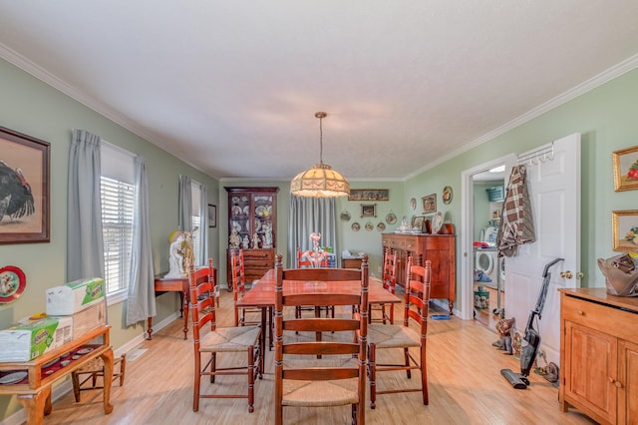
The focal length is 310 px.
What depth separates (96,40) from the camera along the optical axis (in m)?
1.83

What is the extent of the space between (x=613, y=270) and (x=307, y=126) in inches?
108

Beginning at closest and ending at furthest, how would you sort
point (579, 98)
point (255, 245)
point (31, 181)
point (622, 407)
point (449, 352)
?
point (622, 407), point (31, 181), point (579, 98), point (449, 352), point (255, 245)

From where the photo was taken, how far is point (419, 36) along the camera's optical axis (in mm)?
1783

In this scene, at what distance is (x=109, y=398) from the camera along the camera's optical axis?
2.19 metres

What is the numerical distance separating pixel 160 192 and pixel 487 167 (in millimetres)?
4157

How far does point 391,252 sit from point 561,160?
364cm

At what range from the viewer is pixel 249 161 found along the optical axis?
516 cm

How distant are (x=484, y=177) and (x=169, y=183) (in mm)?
5876

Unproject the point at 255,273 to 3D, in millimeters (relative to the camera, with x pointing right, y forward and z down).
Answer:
(-1303, 6402, 1262)

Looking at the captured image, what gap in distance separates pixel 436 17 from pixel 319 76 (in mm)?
869

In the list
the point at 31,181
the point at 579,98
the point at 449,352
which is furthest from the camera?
the point at 449,352

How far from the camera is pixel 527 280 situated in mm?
3004

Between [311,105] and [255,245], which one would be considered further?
[255,245]

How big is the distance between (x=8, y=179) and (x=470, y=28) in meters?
2.91

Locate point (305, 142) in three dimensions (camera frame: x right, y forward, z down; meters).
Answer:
(-0.17, 4.01, -0.91)

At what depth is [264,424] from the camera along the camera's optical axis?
6.73 ft

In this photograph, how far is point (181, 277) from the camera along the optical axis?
12.3ft

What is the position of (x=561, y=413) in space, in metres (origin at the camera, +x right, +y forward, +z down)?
(1.70, 2.18, 1.41)

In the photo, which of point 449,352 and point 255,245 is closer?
point 449,352

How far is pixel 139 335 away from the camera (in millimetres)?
3490

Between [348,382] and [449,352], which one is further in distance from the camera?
[449,352]

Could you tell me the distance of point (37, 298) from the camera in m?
2.18
